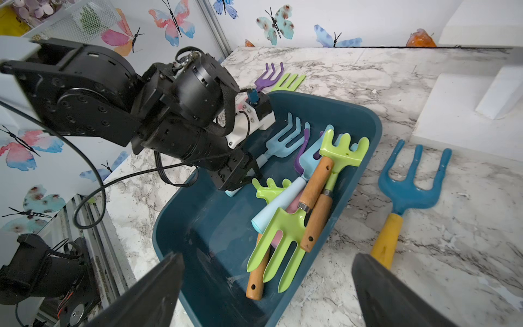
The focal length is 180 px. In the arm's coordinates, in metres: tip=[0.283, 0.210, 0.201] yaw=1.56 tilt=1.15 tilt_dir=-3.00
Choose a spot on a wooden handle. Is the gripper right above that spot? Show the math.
Wooden handle: pixel (318, 217)
Going straight down, the gripper lands at: (312, 297)
Offset right in the image ≈ 0.027 m
Offset up in the image ≈ 0.084 m
Image right, in the arm's axes = (cos(yaw), sin(yaw)) = (cos(1.56), sin(1.56)) = (0.011, 1.000)
Image up, in the arm's axes = (-sin(yaw), cos(yaw)) = (-1.000, 0.011)
Move = offset right × image right + offset up × image up = 0.027 × (0.011, 1.000) + 0.084 × (-1.000, 0.011) = (-0.084, 0.028) m
Goal = tip + move = (0.283, 0.210) + (-0.084, 0.028) = (0.199, 0.238) m
Length of the move = √((-0.084)² + 0.028²) = 0.089 m
Lined up (within 0.02 m)? 0.089 ≥ 0.02, so no
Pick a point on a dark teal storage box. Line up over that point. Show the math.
Dark teal storage box: pixel (202, 226)
Going straight down, the gripper lands at: (312, 297)
Offset right in the image ≈ -0.190 m
Offset up in the image ≈ 0.107 m
Image right, in the arm's axes = (cos(yaw), sin(yaw)) = (cos(1.56), sin(1.56)) = (0.011, 1.000)
Image up, in the arm's axes = (-sin(yaw), cos(yaw)) = (-1.000, 0.011)
Move = offset right × image right + offset up × image up = -0.190 × (0.011, 1.000) + 0.107 × (-1.000, 0.011) = (-0.109, -0.189) m
Goal = tip + move = (0.283, 0.210) + (-0.109, -0.189) = (0.174, 0.021) m
Length of the move = √((-0.109)² + (-0.189)²) = 0.218 m
Already lined up (within 0.02 m)? 0.218 ≥ 0.02, so no
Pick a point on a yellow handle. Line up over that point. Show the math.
Yellow handle: pixel (384, 249)
Going straight down, the gripper lands at: (312, 297)
Offset right in the image ≈ 0.096 m
Offset up in the image ≈ 0.042 m
Image right, in the arm's axes = (cos(yaw), sin(yaw)) = (cos(1.56), sin(1.56)) = (0.011, 1.000)
Image up, in the arm's axes = (-sin(yaw), cos(yaw)) = (-1.000, 0.011)
Move = offset right × image right + offset up × image up = 0.096 × (0.011, 1.000) + 0.042 × (-1.000, 0.011) = (-0.041, 0.096) m
Goal = tip + move = (0.283, 0.210) + (-0.041, 0.096) = (0.242, 0.306) m
Length of the move = √((-0.041)² + 0.096²) = 0.104 m
Already lined up (within 0.02 m)? 0.104 ≥ 0.02, so no
